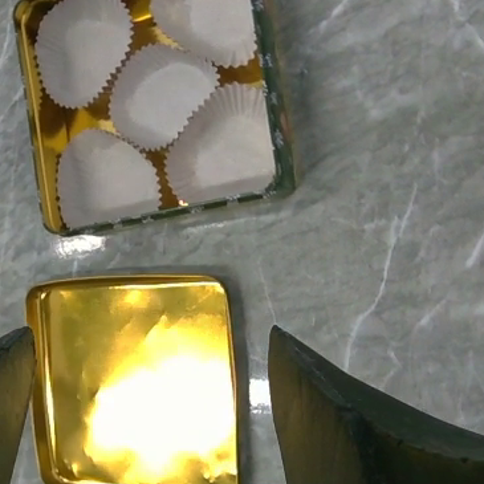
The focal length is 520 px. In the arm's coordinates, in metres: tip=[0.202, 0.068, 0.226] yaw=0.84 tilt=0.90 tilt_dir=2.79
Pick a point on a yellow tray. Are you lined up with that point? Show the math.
Yellow tray: pixel (134, 399)
Going straight down, the gripper lands at: (304, 286)
Error right in the picture ~ -0.128 m
Error up in the picture ~ -0.091 m
Picture right, in the arm's axes = (cos(yaw), sin(yaw)) = (cos(0.84), sin(0.84)) = (0.667, 0.745)
Picture up, in the arm's axes = (-sin(yaw), cos(yaw)) = (-0.745, 0.667)
Move = error right * picture right + error up * picture up = -0.128 * (0.667, 0.745) + (-0.091) * (-0.745, 0.667) = (-0.018, -0.156) m
Target = tip + move = (0.202, 0.068) + (-0.018, -0.156) = (0.184, -0.088) m
Distance to move = sqrt((-0.018)**2 + (-0.156)**2) = 0.157 m
Lined up (within 0.02 m)? 0.157 >= 0.02, so no
